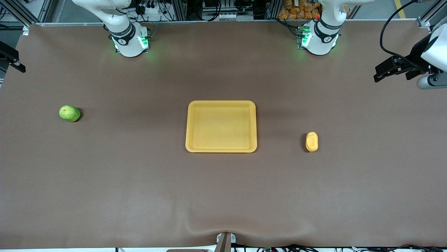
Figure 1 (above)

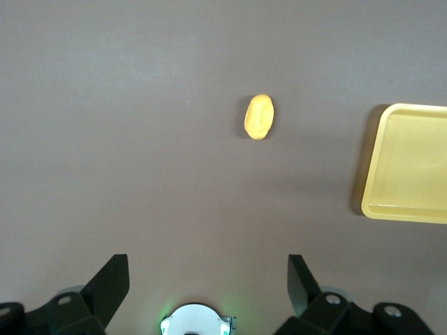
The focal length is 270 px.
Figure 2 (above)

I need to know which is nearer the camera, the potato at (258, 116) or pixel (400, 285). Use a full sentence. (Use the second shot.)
Of pixel (400, 285) and the potato at (258, 116), the one nearer the lens is the potato at (258, 116).
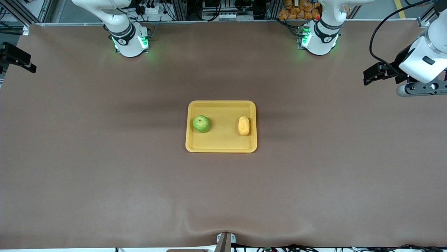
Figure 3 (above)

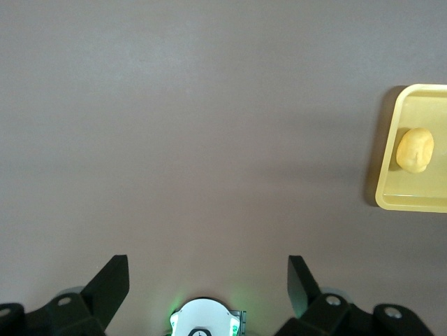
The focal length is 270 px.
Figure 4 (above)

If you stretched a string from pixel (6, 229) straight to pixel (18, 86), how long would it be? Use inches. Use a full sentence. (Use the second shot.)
distance from pixel (6, 229) to pixel (18, 86) is roughly 14.2 inches
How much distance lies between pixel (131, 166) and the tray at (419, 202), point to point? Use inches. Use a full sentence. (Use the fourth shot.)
As the crow flies, pixel (131, 166) to the tray at (419, 202) is 25.2 inches.
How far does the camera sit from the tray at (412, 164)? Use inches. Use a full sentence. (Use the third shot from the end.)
The camera sees the tray at (412, 164) at a depth of 23.8 inches.
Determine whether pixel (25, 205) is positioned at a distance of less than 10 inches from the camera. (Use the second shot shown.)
No
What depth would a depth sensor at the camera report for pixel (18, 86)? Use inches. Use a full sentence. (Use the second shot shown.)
The depth of pixel (18, 86) is 23.0 inches.
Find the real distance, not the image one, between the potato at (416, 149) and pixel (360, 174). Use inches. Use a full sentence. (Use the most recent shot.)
The straight-line distance between the potato at (416, 149) and pixel (360, 174) is 4.4 inches.
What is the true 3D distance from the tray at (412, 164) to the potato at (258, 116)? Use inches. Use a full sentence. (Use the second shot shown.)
Taking depth into account, the tray at (412, 164) and the potato at (258, 116) are 14.7 inches apart.
